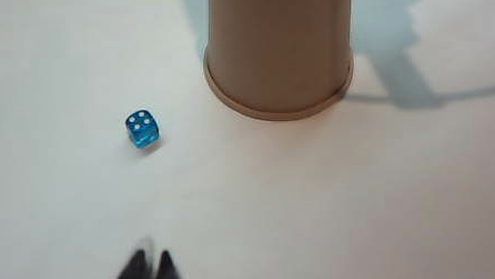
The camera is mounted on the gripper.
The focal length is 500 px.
Input: Turn the photo upside down with a half-turn. Is the tan paper cup at (x=276, y=56) then to the left or right of the blue die at (x=141, y=126)?
Output: left
Input: After exchanging the two side halves of this picture, would the left half contain the blue die at (x=141, y=126)?
Output: no
